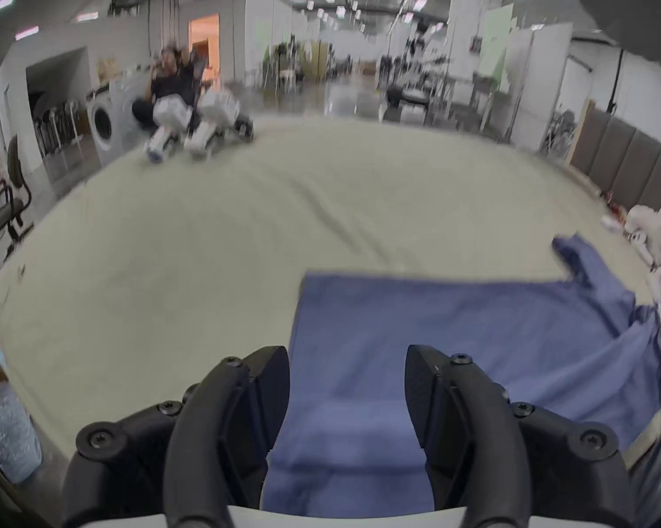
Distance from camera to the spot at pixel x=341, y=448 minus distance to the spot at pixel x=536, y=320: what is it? -3.2 inches.
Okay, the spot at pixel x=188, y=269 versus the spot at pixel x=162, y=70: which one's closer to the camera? It looks like the spot at pixel x=188, y=269 is nearer.
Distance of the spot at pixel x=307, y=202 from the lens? Around 17.2 inches.
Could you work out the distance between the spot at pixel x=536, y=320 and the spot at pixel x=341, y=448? Best guess: 11.6 inches.
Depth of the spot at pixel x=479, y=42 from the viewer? Somewhere near 120.4 inches.
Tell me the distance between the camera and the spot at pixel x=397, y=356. 9.5 inches from the camera.
